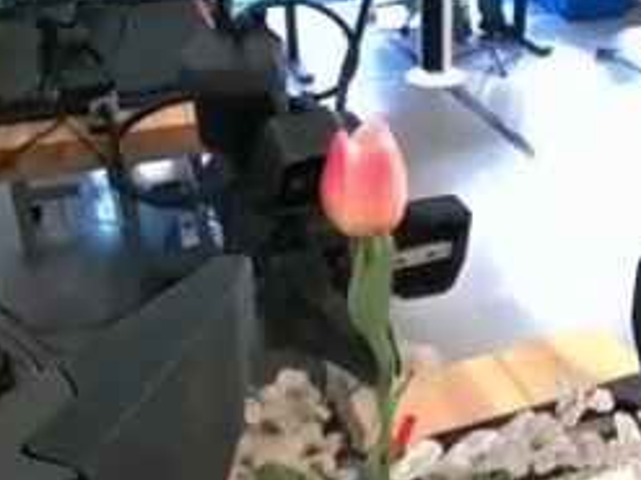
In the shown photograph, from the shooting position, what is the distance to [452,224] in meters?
0.476

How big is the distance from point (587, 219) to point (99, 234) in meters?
1.723

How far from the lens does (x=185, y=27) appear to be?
2.253 m

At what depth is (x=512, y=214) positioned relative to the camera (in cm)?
307.3

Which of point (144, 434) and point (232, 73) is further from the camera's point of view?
point (232, 73)

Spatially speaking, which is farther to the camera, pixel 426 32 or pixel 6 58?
pixel 426 32

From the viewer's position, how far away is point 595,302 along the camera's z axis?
8.405 feet

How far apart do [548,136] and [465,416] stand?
9.883 feet

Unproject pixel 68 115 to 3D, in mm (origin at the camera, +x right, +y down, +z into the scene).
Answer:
(-483, -244, 1661)

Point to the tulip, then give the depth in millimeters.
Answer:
(367, 182), 342 millimeters

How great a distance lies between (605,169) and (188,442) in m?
3.475

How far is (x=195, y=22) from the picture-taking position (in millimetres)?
2309

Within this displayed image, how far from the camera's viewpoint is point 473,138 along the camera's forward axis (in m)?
3.692

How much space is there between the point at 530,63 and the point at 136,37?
289.1 cm

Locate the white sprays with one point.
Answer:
[452, 473]

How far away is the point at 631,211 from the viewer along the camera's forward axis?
9.928 feet

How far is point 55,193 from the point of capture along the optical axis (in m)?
3.191

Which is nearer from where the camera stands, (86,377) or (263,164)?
(86,377)

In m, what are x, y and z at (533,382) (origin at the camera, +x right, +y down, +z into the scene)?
(0.224, 0.148, 0.888)
